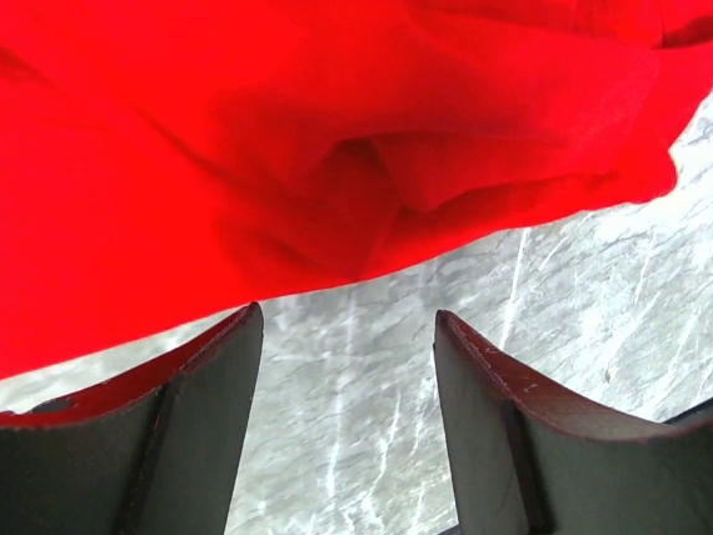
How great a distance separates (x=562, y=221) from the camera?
21.5 cm

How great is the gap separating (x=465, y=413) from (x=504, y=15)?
0.11 metres

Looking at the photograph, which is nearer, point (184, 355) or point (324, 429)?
point (184, 355)

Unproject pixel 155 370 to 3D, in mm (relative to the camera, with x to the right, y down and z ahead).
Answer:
(-38, 20, 94)

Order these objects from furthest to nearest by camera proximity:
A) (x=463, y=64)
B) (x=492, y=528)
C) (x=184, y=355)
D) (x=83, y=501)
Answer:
(x=463, y=64), (x=184, y=355), (x=492, y=528), (x=83, y=501)

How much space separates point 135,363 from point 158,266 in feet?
0.16

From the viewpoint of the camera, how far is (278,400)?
0.724ft

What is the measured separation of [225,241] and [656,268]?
213 mm

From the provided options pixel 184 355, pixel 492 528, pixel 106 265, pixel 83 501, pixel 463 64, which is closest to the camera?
pixel 83 501

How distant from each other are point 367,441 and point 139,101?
7.41 inches

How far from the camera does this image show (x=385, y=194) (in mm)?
162

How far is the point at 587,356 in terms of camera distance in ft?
0.87

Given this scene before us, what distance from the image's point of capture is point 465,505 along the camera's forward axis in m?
0.10

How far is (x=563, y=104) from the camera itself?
144 mm

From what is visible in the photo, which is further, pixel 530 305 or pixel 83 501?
pixel 530 305

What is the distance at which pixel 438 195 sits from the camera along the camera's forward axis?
0.16 metres

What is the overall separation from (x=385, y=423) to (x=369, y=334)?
0.191 feet

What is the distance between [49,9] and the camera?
123 millimetres

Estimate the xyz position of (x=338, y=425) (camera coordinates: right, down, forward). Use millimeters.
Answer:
(-9, 77, 238)

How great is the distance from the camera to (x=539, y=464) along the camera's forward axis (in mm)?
60

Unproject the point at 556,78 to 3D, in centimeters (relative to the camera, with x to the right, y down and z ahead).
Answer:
(5.8, -5.5, 13.9)

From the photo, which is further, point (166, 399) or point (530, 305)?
point (530, 305)

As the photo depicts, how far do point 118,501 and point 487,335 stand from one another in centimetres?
19.3
